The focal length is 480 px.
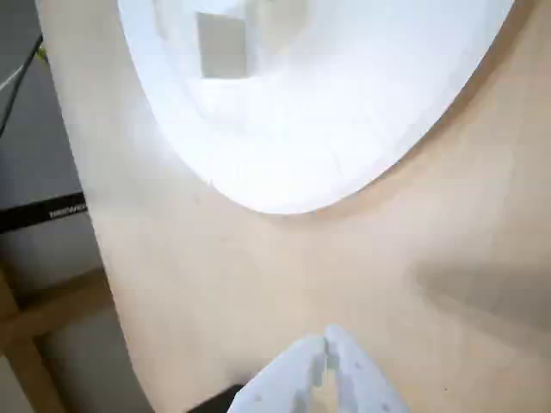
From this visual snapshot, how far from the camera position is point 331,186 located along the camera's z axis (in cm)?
16.6

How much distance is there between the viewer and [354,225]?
0.561 ft

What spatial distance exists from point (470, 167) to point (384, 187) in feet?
0.11

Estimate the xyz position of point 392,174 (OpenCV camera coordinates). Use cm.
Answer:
(2.7, -1.0, 15.3)

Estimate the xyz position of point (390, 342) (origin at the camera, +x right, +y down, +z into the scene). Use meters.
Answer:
(0.031, 0.054, 0.175)

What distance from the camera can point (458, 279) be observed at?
14.6 cm

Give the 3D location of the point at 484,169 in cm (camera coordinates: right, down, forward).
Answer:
(5.1, -1.0, 13.0)

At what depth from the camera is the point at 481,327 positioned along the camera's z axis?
0.474ft

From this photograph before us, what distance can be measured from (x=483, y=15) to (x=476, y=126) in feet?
0.12

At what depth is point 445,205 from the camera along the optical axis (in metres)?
0.14

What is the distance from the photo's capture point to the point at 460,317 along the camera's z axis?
14.9 cm

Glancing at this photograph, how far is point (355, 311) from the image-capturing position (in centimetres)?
18.3

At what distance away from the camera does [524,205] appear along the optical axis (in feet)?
0.41

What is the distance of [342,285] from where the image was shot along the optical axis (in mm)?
183

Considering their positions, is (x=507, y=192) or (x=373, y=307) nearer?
(x=507, y=192)

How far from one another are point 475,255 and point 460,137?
0.04m

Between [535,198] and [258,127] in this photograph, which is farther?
[258,127]

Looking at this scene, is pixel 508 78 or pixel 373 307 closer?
pixel 508 78

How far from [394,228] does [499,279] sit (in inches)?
1.62

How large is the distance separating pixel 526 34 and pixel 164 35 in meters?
0.17

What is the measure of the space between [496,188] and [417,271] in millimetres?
43
